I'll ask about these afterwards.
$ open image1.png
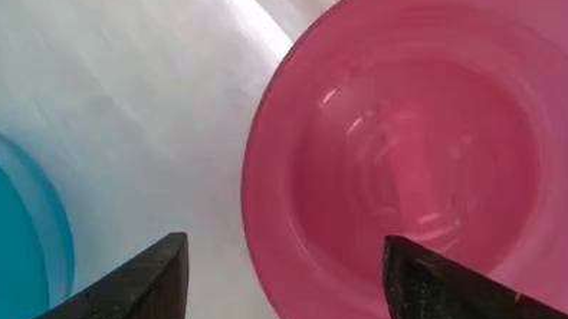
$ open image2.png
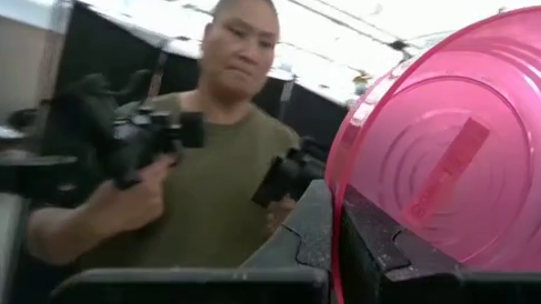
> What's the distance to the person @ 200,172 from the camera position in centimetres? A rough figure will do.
~68 cm
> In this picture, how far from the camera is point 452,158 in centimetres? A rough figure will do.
~14 cm
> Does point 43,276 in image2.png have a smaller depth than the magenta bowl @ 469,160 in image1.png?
no
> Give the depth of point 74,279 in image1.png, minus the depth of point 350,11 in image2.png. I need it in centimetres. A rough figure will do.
-256 cm
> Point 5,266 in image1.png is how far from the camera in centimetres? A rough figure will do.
~17 cm
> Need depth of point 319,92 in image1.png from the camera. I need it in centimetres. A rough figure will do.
~17 cm
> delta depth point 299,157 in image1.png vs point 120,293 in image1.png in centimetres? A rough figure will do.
~10 cm
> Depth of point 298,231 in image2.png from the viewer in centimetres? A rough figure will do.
~7 cm
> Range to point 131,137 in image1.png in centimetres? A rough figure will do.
~17 cm
